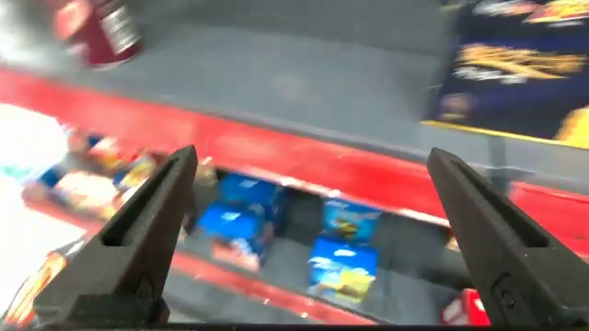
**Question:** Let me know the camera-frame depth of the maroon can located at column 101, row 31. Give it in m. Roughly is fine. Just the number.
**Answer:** 0.27

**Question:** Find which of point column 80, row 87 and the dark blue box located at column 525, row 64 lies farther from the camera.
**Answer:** point column 80, row 87

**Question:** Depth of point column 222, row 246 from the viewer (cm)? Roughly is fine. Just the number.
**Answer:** 53

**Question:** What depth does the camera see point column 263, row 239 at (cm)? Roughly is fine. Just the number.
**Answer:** 53

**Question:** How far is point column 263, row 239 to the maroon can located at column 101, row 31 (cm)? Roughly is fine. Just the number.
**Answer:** 38

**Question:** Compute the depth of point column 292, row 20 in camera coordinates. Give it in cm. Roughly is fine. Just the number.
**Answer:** 35

